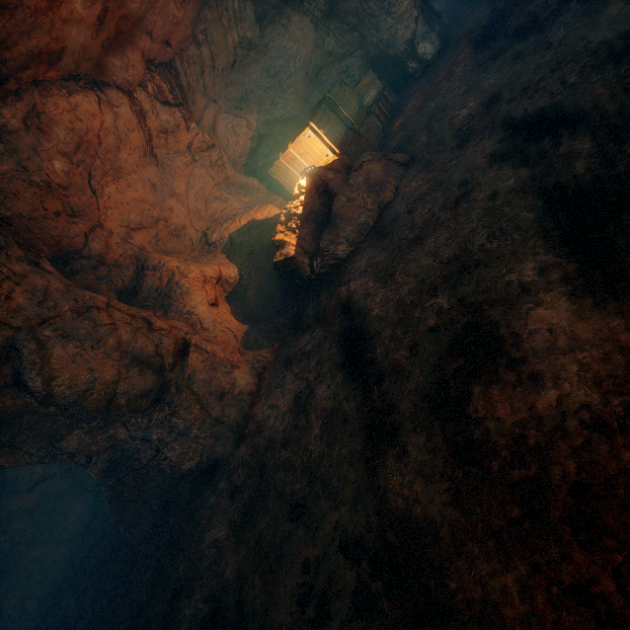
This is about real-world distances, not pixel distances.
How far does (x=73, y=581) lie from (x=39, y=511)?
3182mm

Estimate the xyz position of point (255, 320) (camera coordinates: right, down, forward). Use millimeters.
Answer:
(-1323, 120, 6980)

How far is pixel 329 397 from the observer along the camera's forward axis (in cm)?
404

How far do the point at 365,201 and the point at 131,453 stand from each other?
6559 millimetres

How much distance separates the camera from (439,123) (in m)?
5.94

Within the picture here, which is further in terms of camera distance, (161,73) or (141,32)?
(161,73)

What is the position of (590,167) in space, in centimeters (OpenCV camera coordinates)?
(262, -141, 302)

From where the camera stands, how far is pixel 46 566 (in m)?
8.07

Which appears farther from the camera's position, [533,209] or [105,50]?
[105,50]

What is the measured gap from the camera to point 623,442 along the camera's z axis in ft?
5.79

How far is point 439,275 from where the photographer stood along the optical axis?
3.57m

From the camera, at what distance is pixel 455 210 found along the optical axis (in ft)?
13.5

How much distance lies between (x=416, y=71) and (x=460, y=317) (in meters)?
9.28

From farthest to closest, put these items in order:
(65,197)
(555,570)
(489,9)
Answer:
1. (489,9)
2. (65,197)
3. (555,570)

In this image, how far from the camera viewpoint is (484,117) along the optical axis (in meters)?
5.03

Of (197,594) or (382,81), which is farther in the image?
(382,81)

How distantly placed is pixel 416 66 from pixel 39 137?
9.26 m

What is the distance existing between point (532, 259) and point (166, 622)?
5.42m

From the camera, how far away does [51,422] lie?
5.31 metres

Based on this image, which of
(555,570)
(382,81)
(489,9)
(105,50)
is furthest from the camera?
(382,81)

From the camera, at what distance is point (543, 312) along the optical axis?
248 cm

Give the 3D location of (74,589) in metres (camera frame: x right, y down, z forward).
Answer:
(-5.32, 6.06, 6.99)

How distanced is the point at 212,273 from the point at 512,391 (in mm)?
6019
